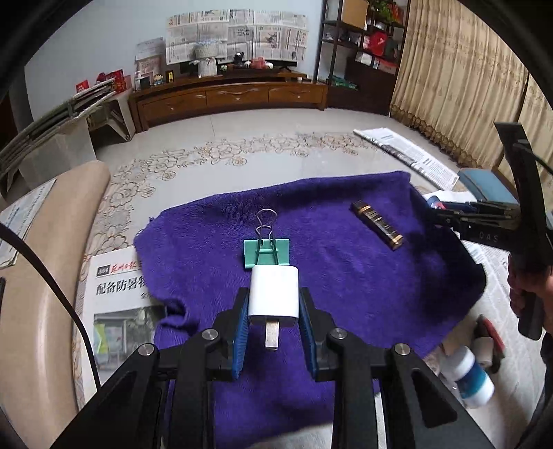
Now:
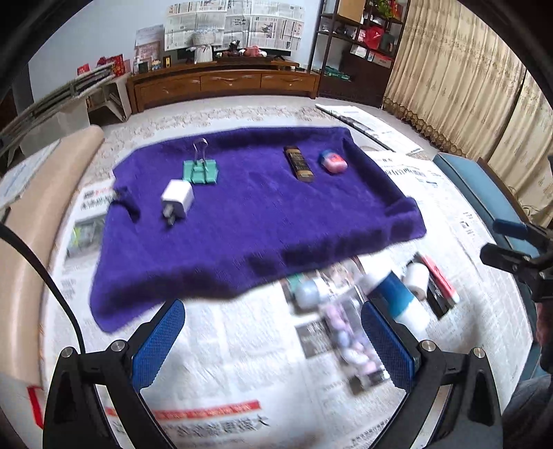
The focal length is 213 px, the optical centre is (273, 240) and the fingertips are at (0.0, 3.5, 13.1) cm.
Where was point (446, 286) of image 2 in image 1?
[500, 344]
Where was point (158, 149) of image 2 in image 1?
[195, 212]
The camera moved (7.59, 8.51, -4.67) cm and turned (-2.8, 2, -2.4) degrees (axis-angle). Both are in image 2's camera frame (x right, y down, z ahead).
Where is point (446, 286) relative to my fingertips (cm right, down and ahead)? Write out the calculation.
Match in image 1: (500, 344)
Lens distortion: too large to triangulate
Depth ~ 18.6 cm
Right of the camera ~ 20.6 cm
Down from the camera ~ 5.5 cm
From the fingertips = (right, down, depth) - fingertips = (20.6, 5.5, 18.6) - (0.0, 3.5, 13.1) = (20.6, 2.0, 5.5) cm
Is that point where the fingertips would close? no
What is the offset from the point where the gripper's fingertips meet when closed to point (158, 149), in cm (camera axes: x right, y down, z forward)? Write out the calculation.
Match in image 1: (195, 212)
Lens distortion: too large to triangulate
Depth ~ 24.4 cm
Right of the camera ~ -15.9 cm
Down from the camera ~ -12.6 cm
From the fingertips = (right, down, depth) - fingertips = (-15.9, -12.6, 24.4) - (0.0, 3.5, 13.1) = (-15.9, -16.1, 11.3) cm
Is that point where the fingertips would close? no
